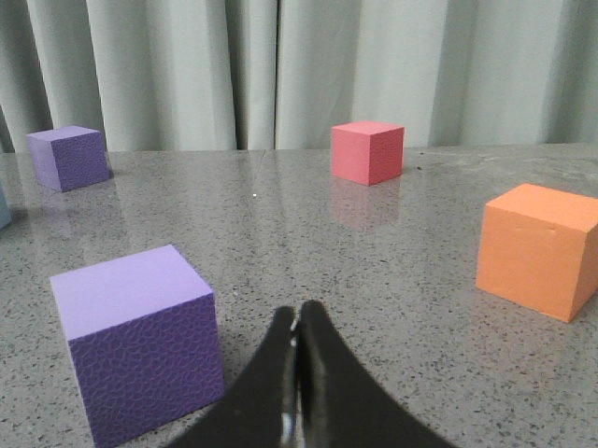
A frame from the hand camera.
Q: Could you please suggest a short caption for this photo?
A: Colourful blocks on a speckled countertop
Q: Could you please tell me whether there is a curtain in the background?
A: Yes, a pale curtain hangs behind the speckled surface.
Q: how far is it the orange cube at (x=534, y=248) to the purple cube at (x=138, y=339)
A: 230 mm
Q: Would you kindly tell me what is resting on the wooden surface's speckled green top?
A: The surface is actually speckled grey, with coloured blocks on it.
